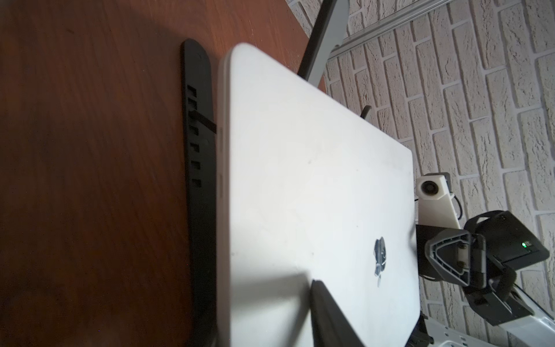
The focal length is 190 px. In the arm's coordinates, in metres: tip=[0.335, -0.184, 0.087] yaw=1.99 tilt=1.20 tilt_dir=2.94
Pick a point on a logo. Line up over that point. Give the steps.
Logo: at (380, 243)
Spot straight below the gripper: (179, 282)
Error right in the picture ≈ 0.100 m
Error up in the picture ≈ 0.025 m
Picture right, in the arm's axes = (cos(yaw), sin(yaw)) = (cos(1.99), sin(1.99)) = (-0.407, 0.913)
Picture up, in the arm's axes = (-sin(yaw), cos(yaw)) = (-0.913, -0.407)
Move = error right * picture right + error up * picture up = 0.100 * (-0.407, 0.913) + 0.025 * (-0.913, -0.407) = (-0.064, 0.081) m
Target = tip + move = (0.335, -0.184) + (-0.064, 0.081) = (0.271, -0.103) m
Length of the move = sqrt((-0.064)^2 + 0.081^2) = 0.103 m
Already lined up (within 0.02 m)? 0.103 >= 0.02, so no
